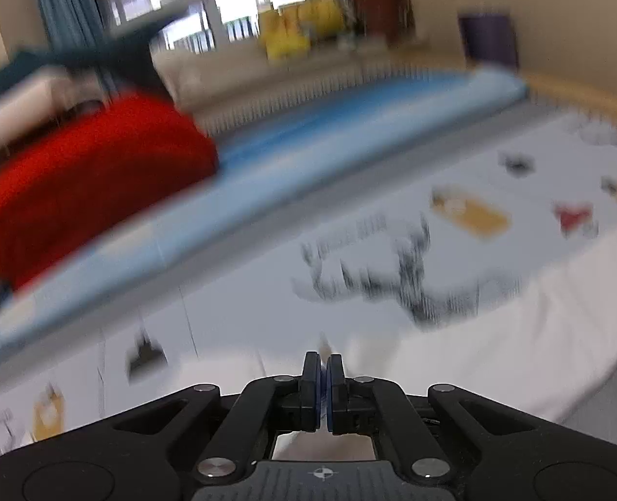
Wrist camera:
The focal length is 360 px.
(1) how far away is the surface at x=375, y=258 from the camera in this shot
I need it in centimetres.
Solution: 44.3cm
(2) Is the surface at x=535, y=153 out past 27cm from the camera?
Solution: Yep
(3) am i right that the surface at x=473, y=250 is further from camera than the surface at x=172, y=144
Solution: Nope
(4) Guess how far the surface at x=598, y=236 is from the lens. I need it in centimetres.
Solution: 35.7cm
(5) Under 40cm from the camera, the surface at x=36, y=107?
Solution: Nope
